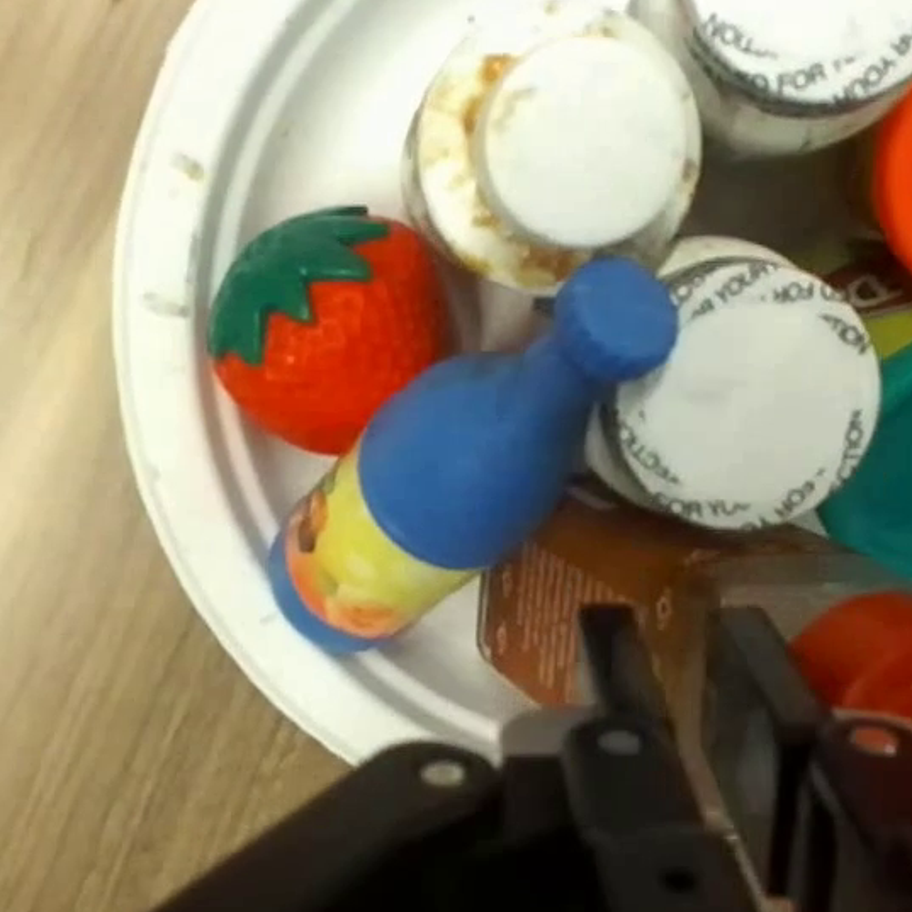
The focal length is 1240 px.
Q1. Scanning the image from left to right, is the blue cap located at (610, 306) passed before the orange-red plushie?
A1. No

Q2. Is the blue cap located at (610, 306) the wrong answer to 'which is more to the right in this image, the blue cap located at (610, 306) or the orange-red plushie?'
A2. No

